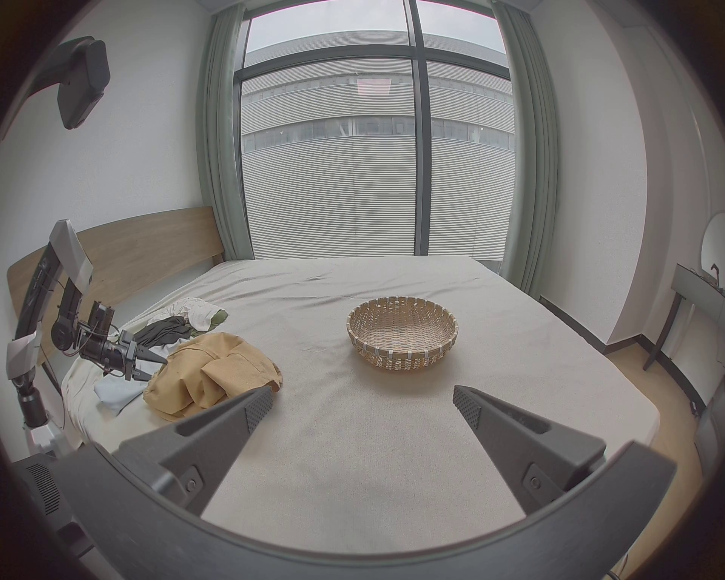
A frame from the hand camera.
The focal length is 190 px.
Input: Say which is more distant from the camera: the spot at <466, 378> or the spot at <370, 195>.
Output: The spot at <370, 195>.
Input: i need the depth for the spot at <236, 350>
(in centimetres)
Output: About 37.1 centimeters.
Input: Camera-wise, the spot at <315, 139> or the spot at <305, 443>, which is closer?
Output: The spot at <305, 443> sits closer.
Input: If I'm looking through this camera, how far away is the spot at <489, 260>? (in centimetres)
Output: Somewhere near 139.2 centimeters.
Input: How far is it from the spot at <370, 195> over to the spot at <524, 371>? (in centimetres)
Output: ~137.7 centimeters
